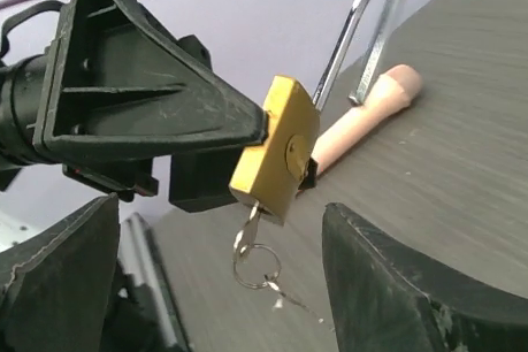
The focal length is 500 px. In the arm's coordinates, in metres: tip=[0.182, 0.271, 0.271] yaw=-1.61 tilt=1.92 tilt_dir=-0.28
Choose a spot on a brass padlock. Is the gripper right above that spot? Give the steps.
Brass padlock: at (270, 169)
Where the gripper would land: below the picture
Error right in the picture ≈ 0.016 m
Error up in the picture ≈ 0.029 m
Picture right, in the arm's axes = (cos(yaw), sin(yaw)) = (cos(-1.61), sin(-1.61)) = (-0.039, -0.999)
Picture up, in the arm's axes = (-sin(yaw), cos(yaw)) = (0.999, -0.039)
Move = error right * picture right + error up * picture up = 0.016 * (-0.039, -0.999) + 0.029 * (0.999, -0.039) = (0.028, -0.017) m
New position = tip + move = (0.182, 0.271) + (0.028, -0.017) = (0.210, 0.254) m
Length of the move = sqrt(0.028^2 + (-0.017)^2) = 0.033 m
Lined up (within 0.02 m)? 0.033 >= 0.02, so no
